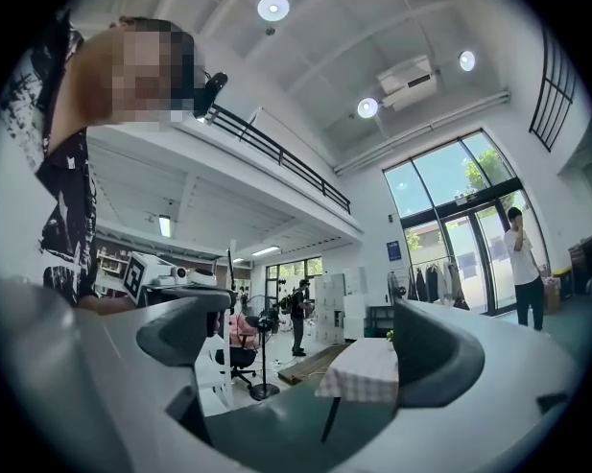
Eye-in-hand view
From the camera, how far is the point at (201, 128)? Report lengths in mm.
1229

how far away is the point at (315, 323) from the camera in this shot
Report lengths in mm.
3905

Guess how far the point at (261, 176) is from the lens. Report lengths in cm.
181.5

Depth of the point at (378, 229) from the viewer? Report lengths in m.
3.713

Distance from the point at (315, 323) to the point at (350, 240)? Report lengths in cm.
262.7

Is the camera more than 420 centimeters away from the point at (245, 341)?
No.

